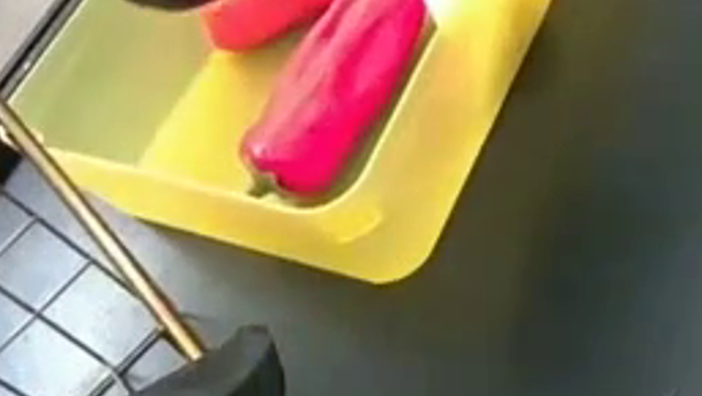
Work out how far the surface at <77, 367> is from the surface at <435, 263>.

About 6.4in.

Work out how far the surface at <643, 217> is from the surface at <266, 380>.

About 9.2in.

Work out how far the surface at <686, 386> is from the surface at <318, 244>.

About 5.2in.

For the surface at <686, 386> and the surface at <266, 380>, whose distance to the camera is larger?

The more distant is the surface at <686, 386>.

